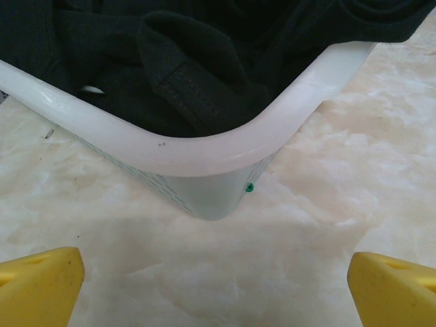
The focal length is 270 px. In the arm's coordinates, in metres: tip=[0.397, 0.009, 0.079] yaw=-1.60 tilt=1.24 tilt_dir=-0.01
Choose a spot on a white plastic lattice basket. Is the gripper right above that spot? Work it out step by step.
White plastic lattice basket: at (204, 147)
Where the gripper would land: (221, 318)
Error right in the image ≈ -0.003 m
Error up in the image ≈ 0.024 m
Image right, in the arm's axes = (cos(yaw), sin(yaw)) = (cos(-1.60), sin(-1.60)) = (-0.029, -1.000)
Image up, in the arm's axes = (-sin(yaw), cos(yaw)) = (1.000, -0.029)
Move = error right * image right + error up * image up = -0.003 * (-0.029, -1.000) + 0.024 * (1.000, -0.029) = (0.024, 0.002) m
Target = tip + move = (0.397, 0.009) + (0.024, 0.002) = (0.421, 0.011) m
Distance to move = sqrt(0.024^2 + 0.002^2) = 0.024 m
Lined up (within 0.02 m)? 0.024 >= 0.02, so no
